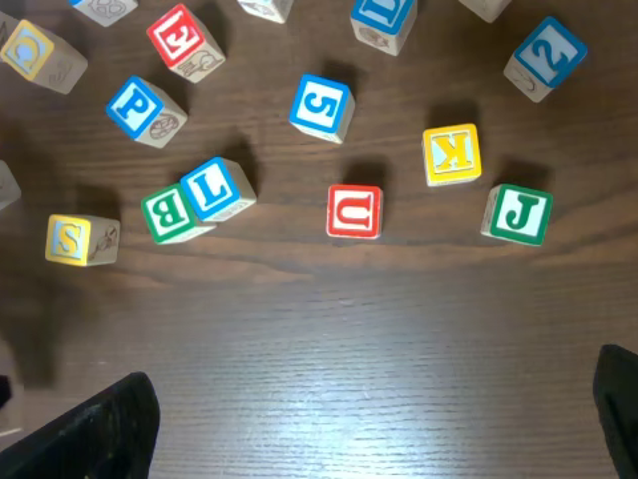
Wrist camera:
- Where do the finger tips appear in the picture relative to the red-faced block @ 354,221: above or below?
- The finger tips appear below the red-faced block @ 354,221 in the picture.
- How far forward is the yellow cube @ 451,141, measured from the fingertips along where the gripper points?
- Something like 17.3cm.
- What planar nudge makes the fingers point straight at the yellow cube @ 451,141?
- Needs 5.0cm to the right and 1.9cm up to point at the yellow cube @ 451,141.
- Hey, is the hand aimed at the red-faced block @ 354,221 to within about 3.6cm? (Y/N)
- Y
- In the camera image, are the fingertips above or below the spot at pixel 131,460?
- In the camera image, the fingertips are above the spot at pixel 131,460.
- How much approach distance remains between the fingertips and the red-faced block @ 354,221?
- Still 16.2cm.
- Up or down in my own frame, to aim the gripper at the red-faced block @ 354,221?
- In the gripper frame, the vertical direction toward the red-faced block @ 354,221 is down.
